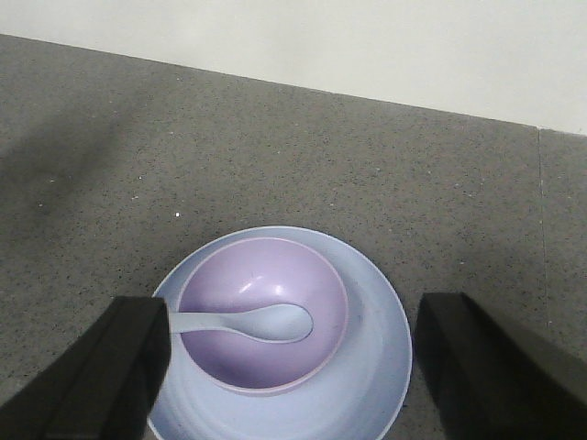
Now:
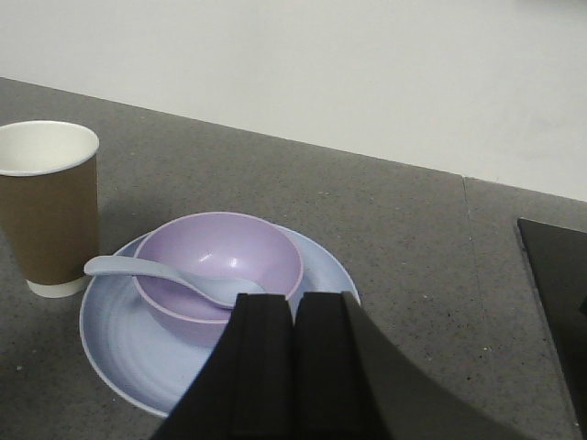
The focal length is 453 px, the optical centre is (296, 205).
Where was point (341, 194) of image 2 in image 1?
[394, 170]
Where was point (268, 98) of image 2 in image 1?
[309, 49]
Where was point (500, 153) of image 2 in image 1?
[586, 102]
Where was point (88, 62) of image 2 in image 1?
[114, 18]
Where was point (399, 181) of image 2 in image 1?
[461, 143]
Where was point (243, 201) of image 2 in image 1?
[287, 188]
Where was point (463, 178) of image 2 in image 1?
[539, 131]
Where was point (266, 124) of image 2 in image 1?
[309, 77]
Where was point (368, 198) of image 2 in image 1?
[424, 172]
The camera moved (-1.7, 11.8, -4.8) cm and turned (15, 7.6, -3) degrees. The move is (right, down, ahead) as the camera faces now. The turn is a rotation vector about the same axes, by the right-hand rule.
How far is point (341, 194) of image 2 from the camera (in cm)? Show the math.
Match in image 1: (394, 170)
Lens distortion: small
Without the rotation = (394, 170) rotated by (-15, -7.6, 3) degrees = (332, 293)
Parallax in y = 293 − 194 = 99 px
Pixels from centre = 293 − 205 = 88 px
Depth = (focal length × move down − pixels from centre × move ahead) / parallax = (453 × 11.8 − 88 × (-4.8)) / 99 = (5345.4 − (-422.4)) / 99 = 5767.8 / 99 = 58.3 cm
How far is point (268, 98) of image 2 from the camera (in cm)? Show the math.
Match in image 1: (309, 49)
Lens distortion: small
Without the rotation = (309, 49) rotated by (-15, -7.6, 3) degrees = (254, 172)
Parallax in y = 172 − 98 = 74 px
Pixels from centre = 172 − 205 = -33 px
Depth = (focal length × move down − pixels from centre × move ahead) / parallax = (453 × 11.8 − (-33) × (-4.8)) / 74 = (5345.4 − 158.4) / 74 = 5187 / 74 = 70.1 cm
